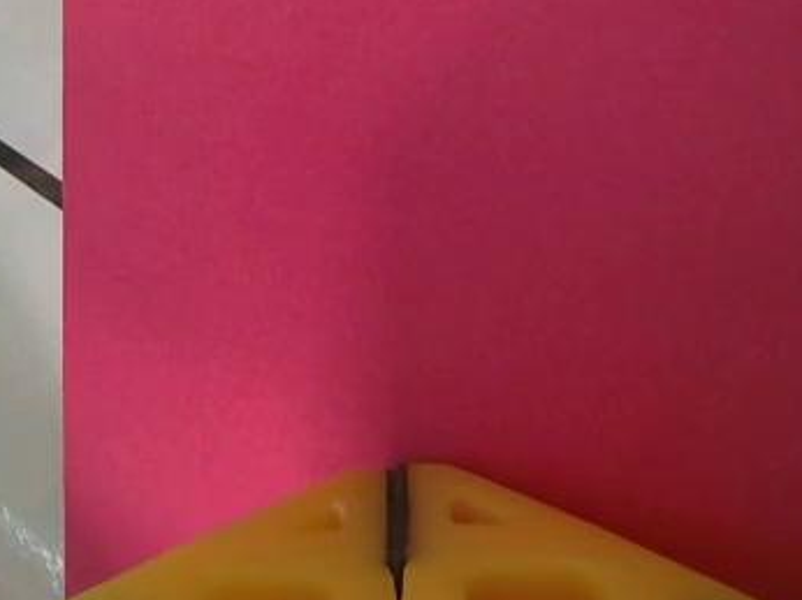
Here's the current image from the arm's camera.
the red sheet seen at (696,260) offset from gripper (L/R)	2.3 centimeters right.
estimated depth of the red sheet seen at (696,260)	7.2 centimeters.
